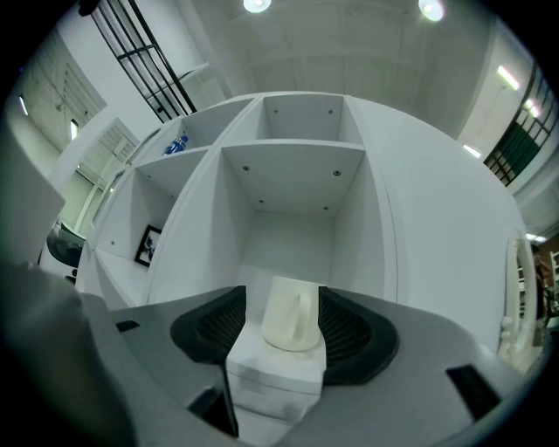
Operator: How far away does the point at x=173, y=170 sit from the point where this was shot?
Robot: Approx. 31.0 cm.
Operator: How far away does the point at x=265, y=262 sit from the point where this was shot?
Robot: Approx. 35.9 cm.
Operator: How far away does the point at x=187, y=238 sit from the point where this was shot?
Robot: Approx. 17.8 cm.
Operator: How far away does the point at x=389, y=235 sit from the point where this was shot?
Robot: Approx. 11.5 cm.
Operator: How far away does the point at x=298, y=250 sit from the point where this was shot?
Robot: Approx. 35.8 cm.
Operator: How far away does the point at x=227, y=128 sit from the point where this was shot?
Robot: Approx. 26.1 cm.
